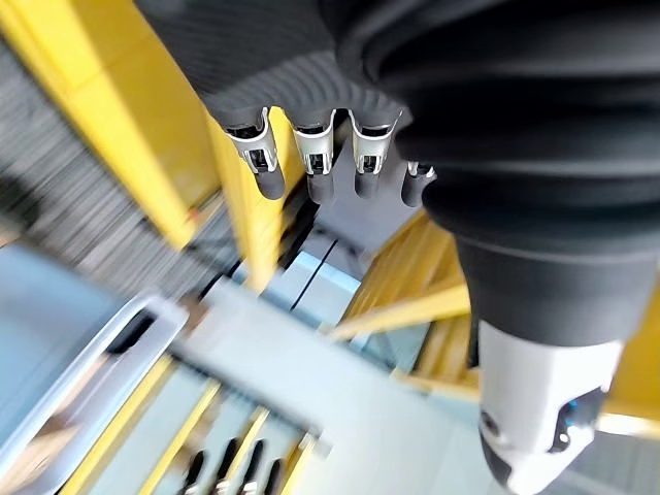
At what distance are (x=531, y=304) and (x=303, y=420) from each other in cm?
233.0

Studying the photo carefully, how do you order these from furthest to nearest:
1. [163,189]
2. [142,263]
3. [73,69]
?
[142,263], [163,189], [73,69]

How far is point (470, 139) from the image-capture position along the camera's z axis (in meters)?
0.05

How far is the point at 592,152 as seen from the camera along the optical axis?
45 mm

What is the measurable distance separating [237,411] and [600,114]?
2316mm

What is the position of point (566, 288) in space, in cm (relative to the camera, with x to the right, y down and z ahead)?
(3.9, 0.4, 5.6)

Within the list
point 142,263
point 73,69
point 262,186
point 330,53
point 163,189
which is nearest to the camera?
point 330,53

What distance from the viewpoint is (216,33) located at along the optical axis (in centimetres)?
6.7

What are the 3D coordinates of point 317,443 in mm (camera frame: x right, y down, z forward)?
(-140, 1144, 2122)

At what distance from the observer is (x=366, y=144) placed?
0.477ft

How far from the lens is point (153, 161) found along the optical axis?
2.408ft

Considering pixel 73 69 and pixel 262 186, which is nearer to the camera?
pixel 262 186

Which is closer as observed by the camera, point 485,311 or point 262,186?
point 485,311

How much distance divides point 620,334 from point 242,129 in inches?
4.63

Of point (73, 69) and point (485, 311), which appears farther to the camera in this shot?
point (73, 69)

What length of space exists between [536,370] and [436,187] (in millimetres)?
43

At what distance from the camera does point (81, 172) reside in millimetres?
810

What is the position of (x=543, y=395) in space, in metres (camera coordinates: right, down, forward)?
(0.043, 0.027, 0.068)

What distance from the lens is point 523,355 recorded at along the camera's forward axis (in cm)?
6.7

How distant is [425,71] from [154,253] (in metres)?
1.46

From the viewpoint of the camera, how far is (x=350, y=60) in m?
0.06

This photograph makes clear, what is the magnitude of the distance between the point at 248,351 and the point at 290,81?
2256mm

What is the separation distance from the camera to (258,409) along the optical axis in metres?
2.09
